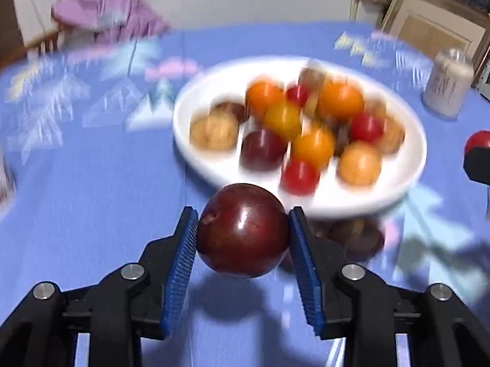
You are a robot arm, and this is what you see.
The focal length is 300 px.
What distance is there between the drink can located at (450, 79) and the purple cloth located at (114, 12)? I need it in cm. Just about 99.6 cm.
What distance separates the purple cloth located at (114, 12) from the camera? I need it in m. 0.907 m, roughly.
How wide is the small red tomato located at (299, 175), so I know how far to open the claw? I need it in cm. About 2.9 cm, judging by the image.
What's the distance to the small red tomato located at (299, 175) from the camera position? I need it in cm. That's 22.5 cm.
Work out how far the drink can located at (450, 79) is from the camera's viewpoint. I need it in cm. About 32.7 cm.
